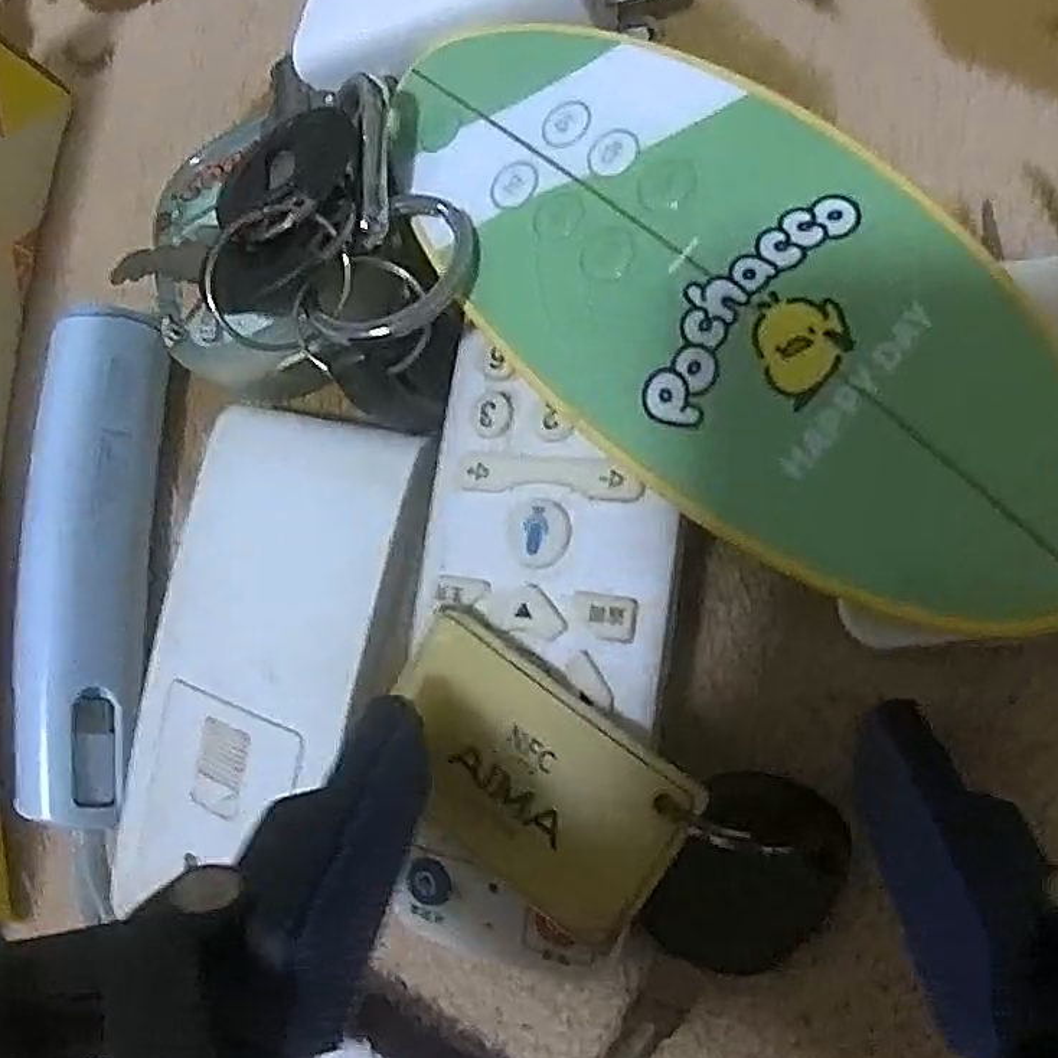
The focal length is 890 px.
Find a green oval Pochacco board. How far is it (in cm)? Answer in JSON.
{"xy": [761, 336], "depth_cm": 11.2}
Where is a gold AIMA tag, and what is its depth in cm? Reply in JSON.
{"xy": [531, 768], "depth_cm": 11.7}
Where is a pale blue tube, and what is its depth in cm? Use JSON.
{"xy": [82, 539], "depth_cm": 15.2}
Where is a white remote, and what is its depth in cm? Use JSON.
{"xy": [542, 539], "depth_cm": 12.8}
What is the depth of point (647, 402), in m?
0.117
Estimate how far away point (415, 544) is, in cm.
14.3
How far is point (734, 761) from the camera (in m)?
0.126
